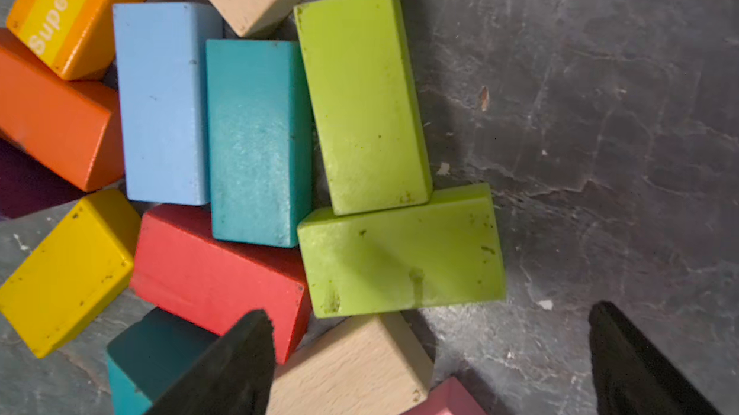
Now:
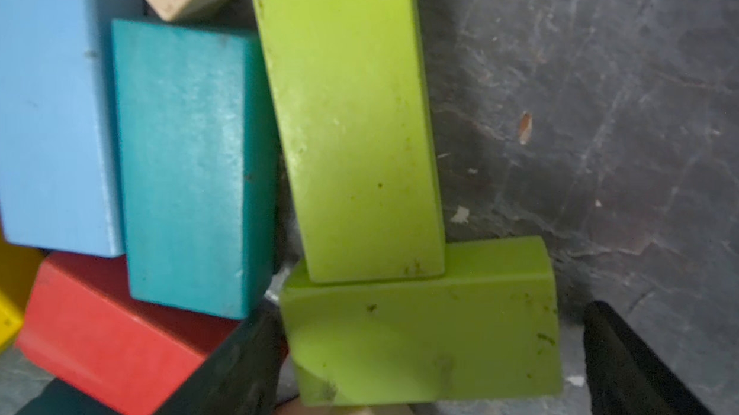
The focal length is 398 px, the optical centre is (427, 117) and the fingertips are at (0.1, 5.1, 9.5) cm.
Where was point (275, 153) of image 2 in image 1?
[309, 122]
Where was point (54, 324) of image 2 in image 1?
[156, 263]
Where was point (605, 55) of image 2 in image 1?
[534, 41]
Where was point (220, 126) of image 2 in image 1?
[274, 104]
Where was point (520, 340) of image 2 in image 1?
[469, 252]
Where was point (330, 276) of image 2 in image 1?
[349, 209]
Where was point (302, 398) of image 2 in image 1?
[315, 310]
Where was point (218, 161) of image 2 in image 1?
[272, 128]
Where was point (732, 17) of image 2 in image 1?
[620, 7]
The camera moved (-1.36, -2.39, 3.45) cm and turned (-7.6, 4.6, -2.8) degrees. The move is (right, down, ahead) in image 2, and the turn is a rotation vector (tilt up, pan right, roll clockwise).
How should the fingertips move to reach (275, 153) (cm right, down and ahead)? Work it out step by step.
Match in image 1: (309, 122)
Lens distortion: small
Corrected for the turn = (309, 122) rotated by (7.6, -4.6, 2.8) degrees = (273, 62)
Shift in y = 62 − 153 = -91 px
Pixels from centre = 62 − 117 = -55 px
Depth = (focal length × move down − pixels from centre × move ahead) / shift = (398 × (-2.39) − (-55) × 3.45) / (-91) = (-951.22 − (-189.75)) / (-91) = -761.47 / (-91) = 8.4 cm
Right of the camera = (x − centre x) × depth / focal length = (275 − 427) × 8.4 / 398 = -3.2 cm
Down from the camera = (y − centre y) × depth / focal length = (153 − 117) × 8.4 / 398 = 0.8 cm
Offset = (right, down, depth) − fingertips = (-3.2, 0.8, 8.4) − (0.1, 5.1, 9.5) = (-3.3, -4.3, -1.1) cm
Would closing now pinch that exact spot? no
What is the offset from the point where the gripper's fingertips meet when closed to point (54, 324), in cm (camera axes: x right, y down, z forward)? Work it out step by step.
Match in image 1: (156, 263)
Lens distortion: small
Corrected for the turn = (156, 263) rotated by (7.6, -4.6, 2.8) degrees = (112, 198)
Shift in y = 198 − 324 = -126 px
Pixels from centre = 198 − 117 = 81 px
Depth = (focal length × move down − pixels from centre × move ahead) / shift = (398 × (-2.39) − 81 × 3.45) / (-126) = (-951.22 − 279.45) / (-126) = -1230.67 / (-126) = 9.8 cm
Right of the camera ≈ -9.2 cm
Down from the camera ≈ 4.8 cm
Offset = (right, down, depth) − fingertips = (-9.2, 4.8, 9.8) − (0.1, 5.1, 9.5) = (-9.3, -0.3, 0.3) cm
Would closing now pinch that exact spot? no
